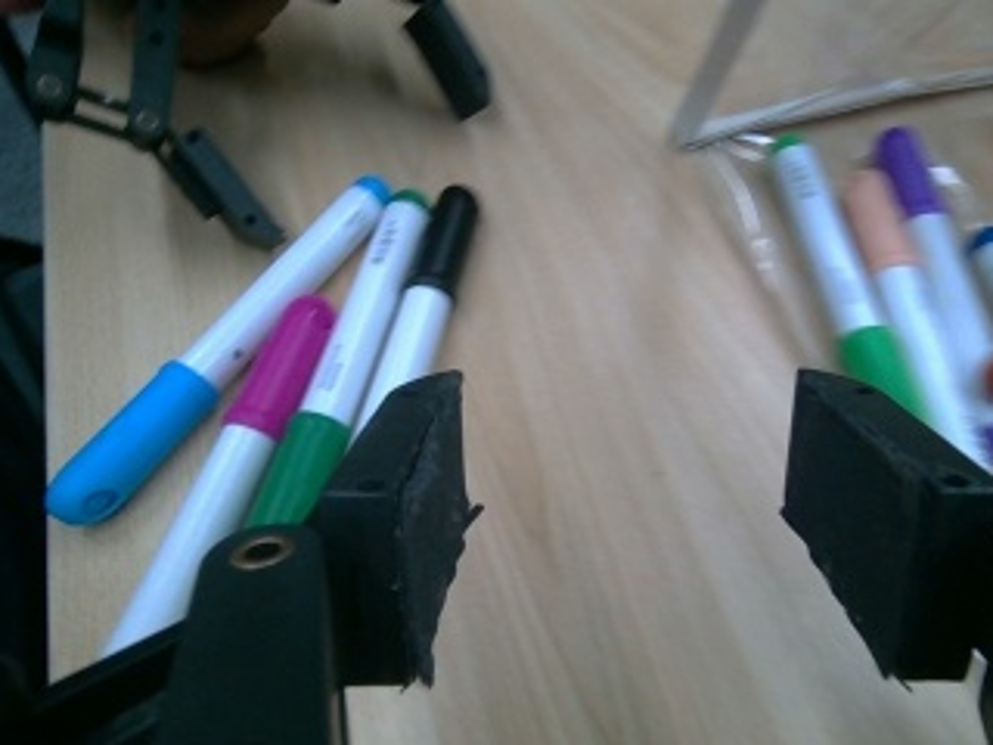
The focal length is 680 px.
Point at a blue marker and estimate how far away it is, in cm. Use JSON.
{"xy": [119, 457], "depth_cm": 17.2}
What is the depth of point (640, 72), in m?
0.288
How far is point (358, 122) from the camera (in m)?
0.261
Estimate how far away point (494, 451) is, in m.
0.195
